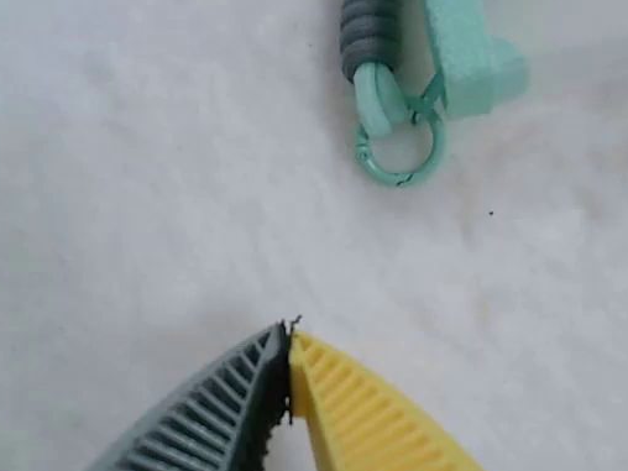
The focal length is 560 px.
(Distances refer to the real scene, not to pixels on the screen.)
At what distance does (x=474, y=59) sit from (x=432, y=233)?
4.5 centimetres

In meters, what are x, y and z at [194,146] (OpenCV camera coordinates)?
(-0.034, -0.025, 0.161)

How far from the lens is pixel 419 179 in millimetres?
153

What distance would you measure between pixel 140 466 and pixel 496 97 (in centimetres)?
11.1

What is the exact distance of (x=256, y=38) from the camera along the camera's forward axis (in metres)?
0.167

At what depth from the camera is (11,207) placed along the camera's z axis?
0.545 ft

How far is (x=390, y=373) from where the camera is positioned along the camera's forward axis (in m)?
0.145

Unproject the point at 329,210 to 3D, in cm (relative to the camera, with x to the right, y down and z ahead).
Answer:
(0.4, -0.7, 15.4)

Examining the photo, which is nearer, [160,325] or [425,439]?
[425,439]

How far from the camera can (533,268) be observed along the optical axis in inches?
5.74

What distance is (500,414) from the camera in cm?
14.0

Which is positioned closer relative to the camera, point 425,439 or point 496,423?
point 425,439

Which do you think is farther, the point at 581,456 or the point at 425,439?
the point at 581,456

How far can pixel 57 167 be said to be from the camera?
16.3 cm

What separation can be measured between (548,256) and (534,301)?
1.2cm

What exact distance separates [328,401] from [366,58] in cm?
8.8

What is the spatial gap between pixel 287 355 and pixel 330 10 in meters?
0.102

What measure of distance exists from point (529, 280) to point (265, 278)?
0.070 metres

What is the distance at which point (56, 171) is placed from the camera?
6.41 inches

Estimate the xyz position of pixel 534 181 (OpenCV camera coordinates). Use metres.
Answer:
(0.059, -0.015, 0.150)

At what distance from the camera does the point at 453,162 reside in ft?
0.503
